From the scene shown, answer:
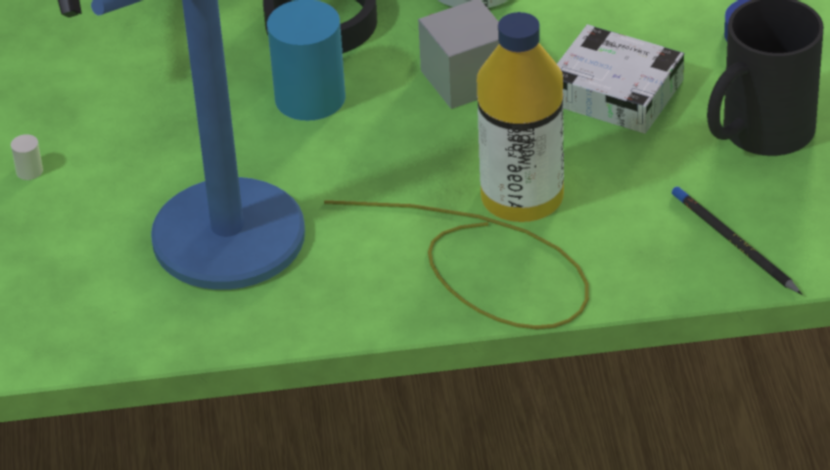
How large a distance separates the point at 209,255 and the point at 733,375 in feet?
4.375

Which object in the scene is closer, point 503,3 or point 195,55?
point 195,55

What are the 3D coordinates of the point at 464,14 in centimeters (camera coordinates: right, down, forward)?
(3.9, -17.3, 212.7)

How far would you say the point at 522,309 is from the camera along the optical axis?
6.428 feet

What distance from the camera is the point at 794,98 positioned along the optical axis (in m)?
2.034

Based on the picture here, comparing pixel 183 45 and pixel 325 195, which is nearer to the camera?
pixel 325 195

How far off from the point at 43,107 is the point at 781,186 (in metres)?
0.585

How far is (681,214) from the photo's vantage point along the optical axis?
202.6 cm

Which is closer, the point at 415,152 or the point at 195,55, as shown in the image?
the point at 195,55

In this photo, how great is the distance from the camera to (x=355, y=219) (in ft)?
6.684

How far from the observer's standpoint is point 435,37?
210.7 cm

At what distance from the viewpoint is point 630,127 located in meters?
2.098

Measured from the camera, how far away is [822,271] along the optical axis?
1975 mm

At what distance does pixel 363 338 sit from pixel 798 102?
381 millimetres

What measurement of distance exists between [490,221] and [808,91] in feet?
0.852

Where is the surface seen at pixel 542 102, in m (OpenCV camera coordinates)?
(0.092, -0.096, 1.953)

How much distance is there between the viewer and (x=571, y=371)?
3.226 meters
